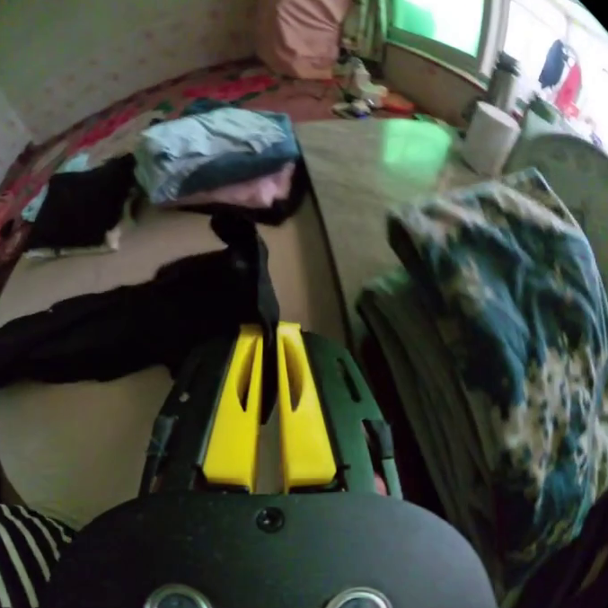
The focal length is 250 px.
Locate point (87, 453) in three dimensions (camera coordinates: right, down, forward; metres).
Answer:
(-0.403, 0.279, 0.306)

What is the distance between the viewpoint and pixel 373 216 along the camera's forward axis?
0.452 m

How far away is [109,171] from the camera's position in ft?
1.643

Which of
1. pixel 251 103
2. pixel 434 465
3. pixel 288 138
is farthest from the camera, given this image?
pixel 251 103

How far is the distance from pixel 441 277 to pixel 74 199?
2.652 feet

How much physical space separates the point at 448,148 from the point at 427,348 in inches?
27.43

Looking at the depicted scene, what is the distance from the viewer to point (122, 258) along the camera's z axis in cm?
50.0

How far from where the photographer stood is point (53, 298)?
459 mm

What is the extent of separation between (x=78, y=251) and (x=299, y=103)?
105.5 centimetres

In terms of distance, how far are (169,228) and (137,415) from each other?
1.372 ft

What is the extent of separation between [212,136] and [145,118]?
1.176 m

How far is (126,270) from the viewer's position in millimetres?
483

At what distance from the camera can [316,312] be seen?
428mm

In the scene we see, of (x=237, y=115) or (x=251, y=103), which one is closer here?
(x=237, y=115)

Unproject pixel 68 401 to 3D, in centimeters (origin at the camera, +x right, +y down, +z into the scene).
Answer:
(-47.8, 19.3, 34.5)

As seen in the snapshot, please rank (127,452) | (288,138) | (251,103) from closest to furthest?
(127,452), (288,138), (251,103)

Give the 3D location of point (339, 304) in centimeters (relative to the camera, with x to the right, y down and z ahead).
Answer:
(6.0, -0.1, 43.3)

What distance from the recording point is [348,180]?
499 millimetres

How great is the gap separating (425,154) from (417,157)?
0.042 metres

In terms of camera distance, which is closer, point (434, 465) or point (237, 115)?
point (434, 465)

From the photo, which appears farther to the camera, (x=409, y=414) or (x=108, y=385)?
(x=108, y=385)

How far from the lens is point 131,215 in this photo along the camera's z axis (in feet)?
1.775

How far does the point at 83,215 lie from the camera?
1.552ft
